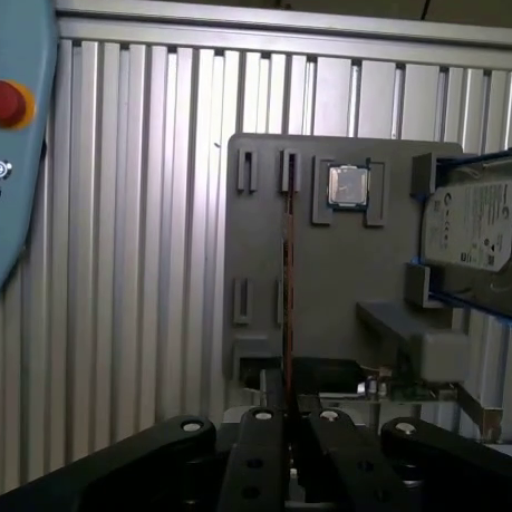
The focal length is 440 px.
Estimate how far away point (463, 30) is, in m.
0.38
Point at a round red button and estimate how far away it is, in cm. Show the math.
Pixel: (1, 102)
Edge pixels: (2, 80), (2, 126)
Size in the image = 126 - 80 = 46 px
Physical size ≈ 3.2 cm
Distance from the camera = focal length · physical size / size in the image = 440 · 3.2 / 46 = 30.6 cm
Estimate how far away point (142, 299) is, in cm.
38.5
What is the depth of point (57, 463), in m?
0.39
